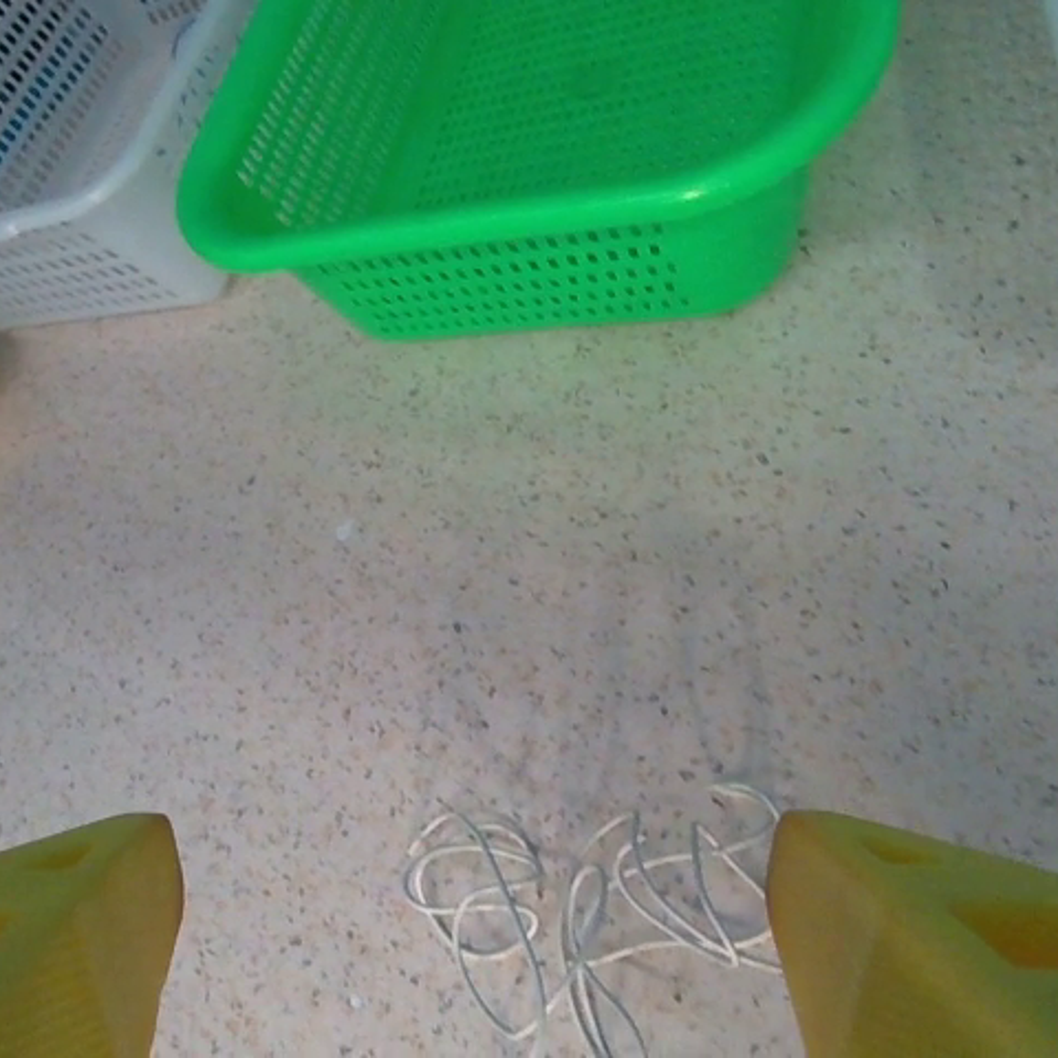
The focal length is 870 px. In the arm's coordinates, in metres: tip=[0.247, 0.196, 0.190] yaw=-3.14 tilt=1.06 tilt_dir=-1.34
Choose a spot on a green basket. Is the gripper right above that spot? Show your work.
Green basket: at (468, 166)
Going straight down, the gripper lands at: (717, 985)
Offset right in the image ~ -0.061 m
Offset up in the image ~ 0.368 m
Image right, in the arm's axes = (cos(yaw), sin(yaw)) = (cos(-3.14), sin(-3.14)) = (-1.000, -0.002)
Image up, in the arm's axes = (-sin(yaw), cos(yaw)) = (0.002, -1.000)
Move = offset right * image right + offset up * image up = -0.061 * (-1.000, -0.002) + 0.368 * (0.002, -1.000) = (0.062, -0.368) m
Target = tip + move = (0.247, 0.196) + (0.062, -0.368) = (0.309, -0.172) m
Length of the move = sqrt(0.062**2 + (-0.368)**2) = 0.373 m
Lined up (within 0.02 m)? 0.373 >= 0.02, so no
